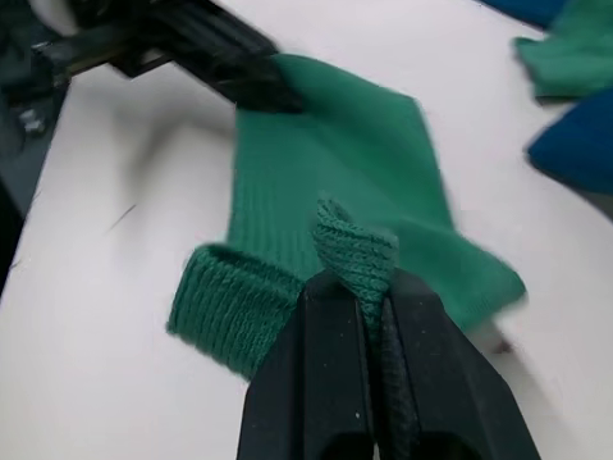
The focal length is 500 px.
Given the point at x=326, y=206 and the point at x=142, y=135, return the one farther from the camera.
the point at x=142, y=135
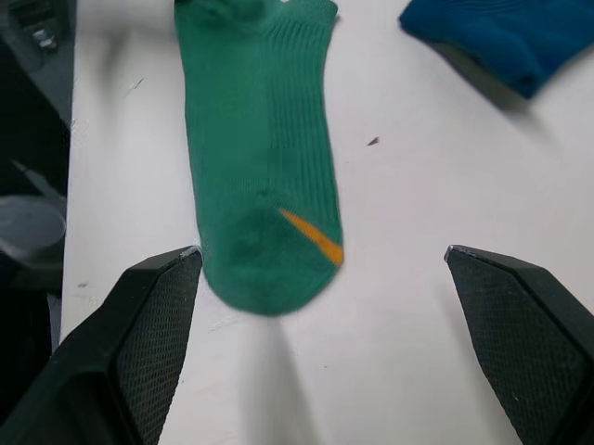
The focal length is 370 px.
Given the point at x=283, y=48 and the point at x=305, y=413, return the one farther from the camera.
the point at x=283, y=48
